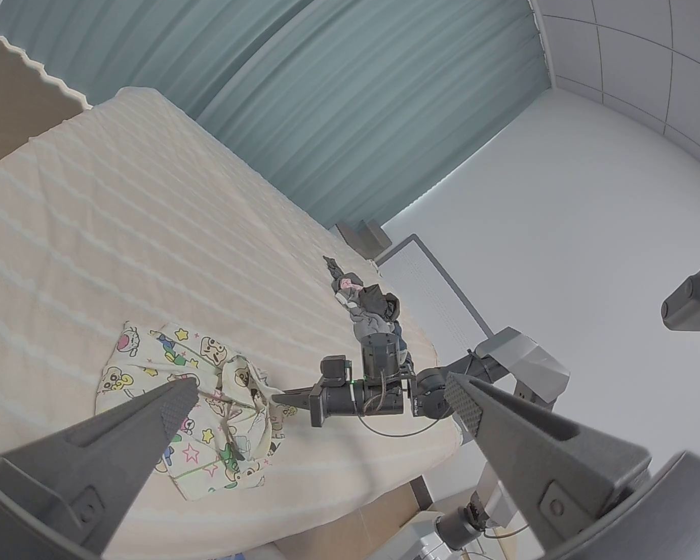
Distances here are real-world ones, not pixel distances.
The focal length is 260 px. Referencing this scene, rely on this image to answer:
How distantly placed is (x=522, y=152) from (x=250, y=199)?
7.211 ft

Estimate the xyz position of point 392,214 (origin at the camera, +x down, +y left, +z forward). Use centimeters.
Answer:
(-59.7, -39.5, 236.3)

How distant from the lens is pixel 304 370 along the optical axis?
0.64 metres

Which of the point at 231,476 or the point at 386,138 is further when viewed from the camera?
the point at 386,138

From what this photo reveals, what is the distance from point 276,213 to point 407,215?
1448 millimetres

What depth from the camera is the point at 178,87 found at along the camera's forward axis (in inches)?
40.79

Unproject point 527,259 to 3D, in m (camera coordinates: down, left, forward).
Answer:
(-0.113, -1.192, 1.592)

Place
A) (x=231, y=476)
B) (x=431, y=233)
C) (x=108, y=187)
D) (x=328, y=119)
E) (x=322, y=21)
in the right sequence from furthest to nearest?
(x=431, y=233)
(x=328, y=119)
(x=322, y=21)
(x=108, y=187)
(x=231, y=476)

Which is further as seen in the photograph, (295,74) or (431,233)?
(431,233)

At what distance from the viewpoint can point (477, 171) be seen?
2051mm

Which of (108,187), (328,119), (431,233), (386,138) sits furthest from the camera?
(431,233)

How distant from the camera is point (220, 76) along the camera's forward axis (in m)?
1.08

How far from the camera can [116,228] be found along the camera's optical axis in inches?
14.98

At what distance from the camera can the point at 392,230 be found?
7.640 ft

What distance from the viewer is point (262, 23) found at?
95.6 centimetres

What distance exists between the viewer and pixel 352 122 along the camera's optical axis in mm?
1577

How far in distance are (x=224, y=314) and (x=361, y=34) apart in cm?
171.0

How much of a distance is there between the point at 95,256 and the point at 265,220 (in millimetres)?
742

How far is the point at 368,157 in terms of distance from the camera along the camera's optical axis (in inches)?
71.63

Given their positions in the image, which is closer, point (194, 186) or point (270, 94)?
point (194, 186)

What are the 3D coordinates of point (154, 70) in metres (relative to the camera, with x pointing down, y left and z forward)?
(-1.135, 1.052, 0.916)

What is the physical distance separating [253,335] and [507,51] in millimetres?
2642

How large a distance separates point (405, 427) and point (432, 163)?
1983mm
